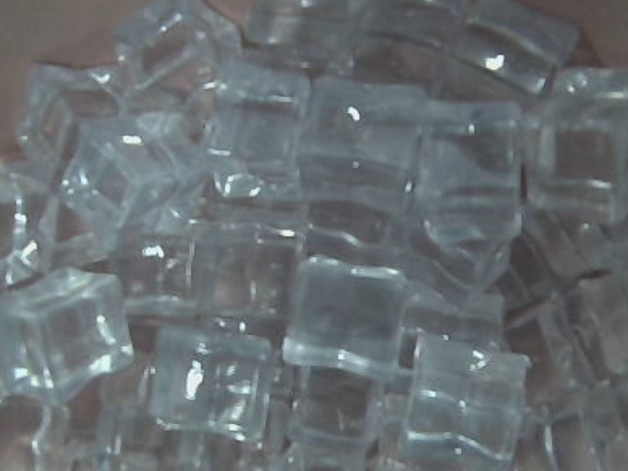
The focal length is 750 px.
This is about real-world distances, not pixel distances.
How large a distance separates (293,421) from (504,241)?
0.063 metres

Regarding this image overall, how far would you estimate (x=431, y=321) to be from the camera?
167mm

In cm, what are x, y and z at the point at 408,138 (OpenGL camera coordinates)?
(2.0, 2.1, -15.9)

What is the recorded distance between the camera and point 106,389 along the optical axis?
176 millimetres

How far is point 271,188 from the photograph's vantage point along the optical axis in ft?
0.545

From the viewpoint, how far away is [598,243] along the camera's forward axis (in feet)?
0.513

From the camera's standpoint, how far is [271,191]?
6.55 inches

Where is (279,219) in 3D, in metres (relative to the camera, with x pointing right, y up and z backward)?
(-0.008, 0.004, -0.167)

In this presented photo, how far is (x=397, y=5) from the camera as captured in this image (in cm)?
15.1

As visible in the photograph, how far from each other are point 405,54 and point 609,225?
0.181 ft

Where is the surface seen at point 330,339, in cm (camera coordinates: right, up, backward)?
(0.4, -2.3, -16.7)

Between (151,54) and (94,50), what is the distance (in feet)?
0.042

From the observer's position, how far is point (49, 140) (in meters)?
0.168

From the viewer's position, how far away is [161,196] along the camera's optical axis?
169 mm

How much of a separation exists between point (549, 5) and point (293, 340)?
87mm

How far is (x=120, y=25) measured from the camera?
6.47 inches

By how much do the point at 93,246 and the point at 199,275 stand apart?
2.5 cm

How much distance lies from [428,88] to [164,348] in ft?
0.269
